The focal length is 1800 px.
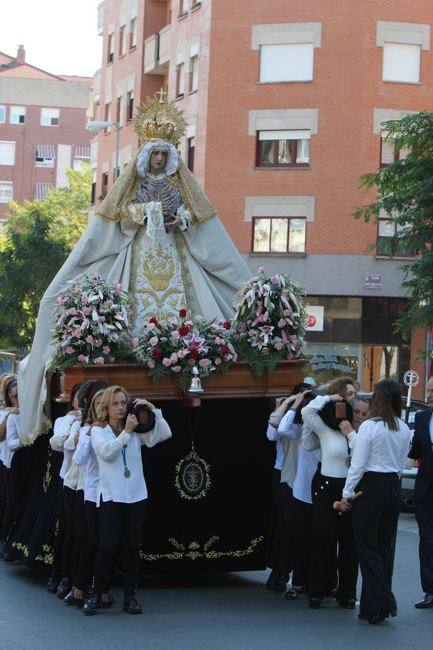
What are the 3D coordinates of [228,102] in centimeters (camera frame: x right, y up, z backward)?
(37, 681, -5516)

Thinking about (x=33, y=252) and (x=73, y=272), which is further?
(x=33, y=252)

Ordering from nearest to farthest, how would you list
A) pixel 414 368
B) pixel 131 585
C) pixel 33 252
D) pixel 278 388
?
pixel 131 585 → pixel 278 388 → pixel 414 368 → pixel 33 252

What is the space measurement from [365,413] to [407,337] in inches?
1173

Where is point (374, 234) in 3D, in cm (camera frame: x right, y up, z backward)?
(460, 263, -5255)

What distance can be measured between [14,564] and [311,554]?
4487 millimetres

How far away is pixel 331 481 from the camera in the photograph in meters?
13.7

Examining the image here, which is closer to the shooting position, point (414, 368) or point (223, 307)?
point (223, 307)

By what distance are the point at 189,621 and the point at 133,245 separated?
5185 mm

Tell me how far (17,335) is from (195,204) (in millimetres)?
47856

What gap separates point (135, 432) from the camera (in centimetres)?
1336

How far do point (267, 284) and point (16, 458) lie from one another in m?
3.52

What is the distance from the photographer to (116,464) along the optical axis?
13171 mm

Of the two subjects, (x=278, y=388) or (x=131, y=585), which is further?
(x=278, y=388)

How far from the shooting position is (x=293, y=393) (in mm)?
15163

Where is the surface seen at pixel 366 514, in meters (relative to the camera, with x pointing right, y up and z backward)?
(1.08, -1.37, -13.01)

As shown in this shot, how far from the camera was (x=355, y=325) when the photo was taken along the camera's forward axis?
52.8m

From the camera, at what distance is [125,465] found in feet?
43.5

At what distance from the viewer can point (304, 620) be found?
13261mm

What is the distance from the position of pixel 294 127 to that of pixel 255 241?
3.65 m

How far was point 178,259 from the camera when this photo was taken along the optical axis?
17.5m

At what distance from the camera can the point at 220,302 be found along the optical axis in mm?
17410

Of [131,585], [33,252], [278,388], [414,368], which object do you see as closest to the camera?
[131,585]
